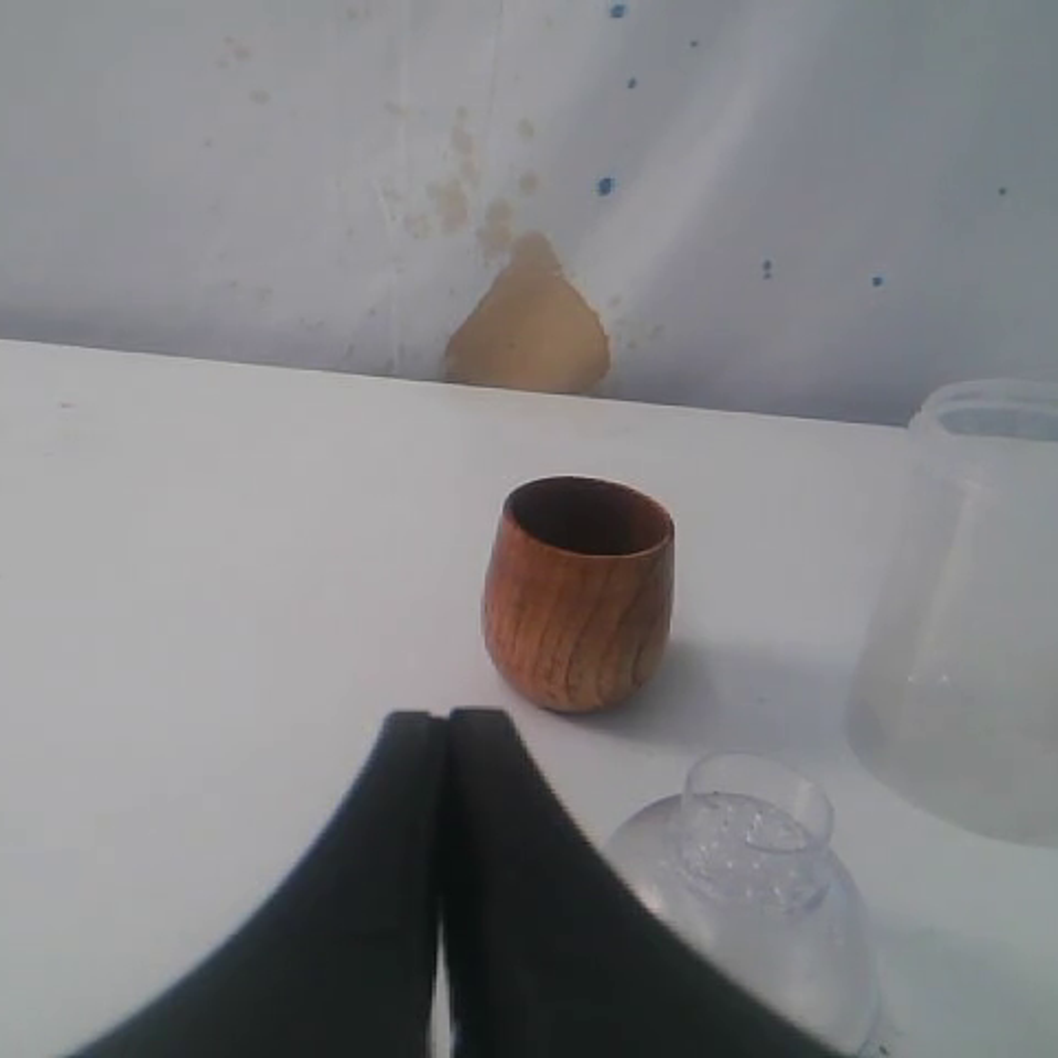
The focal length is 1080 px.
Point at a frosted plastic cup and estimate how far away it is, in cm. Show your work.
Location: (992, 710)
Endpoints: (992, 382), (992, 836)
Size in pixels = 836 − 382 = 454 px
Actual size ≈ 16.1 cm
Depth = focal length × actual size / size in pixels = 1080 × 16.1 / 454 = 38.3 cm
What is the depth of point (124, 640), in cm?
46.0
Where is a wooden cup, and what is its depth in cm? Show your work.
Location: (576, 605)
Endpoints: (566, 709), (589, 479)
Size in pixels = √((589 − 566)² + (709 − 479)²) = 231 px
Actual size ≈ 9.2 cm
Depth = focal length × actual size / size in pixels = 1080 × 9.2 / 231 = 43.0 cm
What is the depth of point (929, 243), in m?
0.72
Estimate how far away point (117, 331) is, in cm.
78.4
